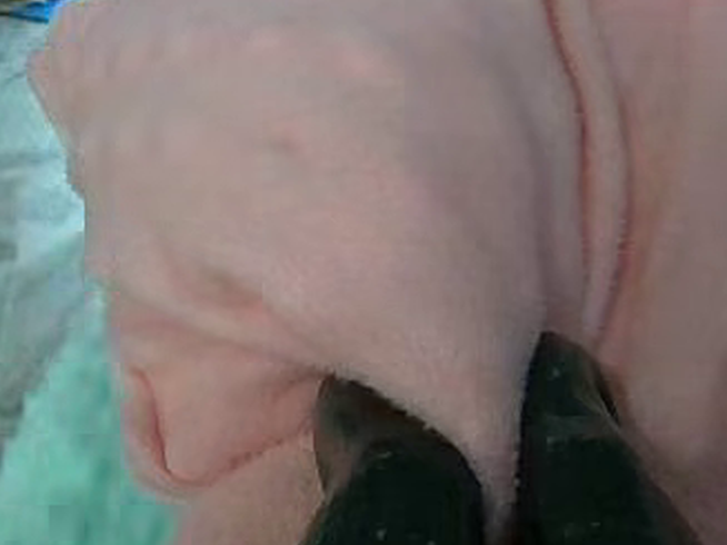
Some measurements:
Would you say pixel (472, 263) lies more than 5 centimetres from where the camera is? yes
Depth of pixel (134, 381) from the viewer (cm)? 11.4
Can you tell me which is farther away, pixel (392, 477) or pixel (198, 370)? pixel (198, 370)
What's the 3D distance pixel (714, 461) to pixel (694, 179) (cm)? 3.4
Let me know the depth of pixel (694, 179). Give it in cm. 10.4
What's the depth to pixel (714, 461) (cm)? 8.9
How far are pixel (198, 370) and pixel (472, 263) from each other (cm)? 3.5
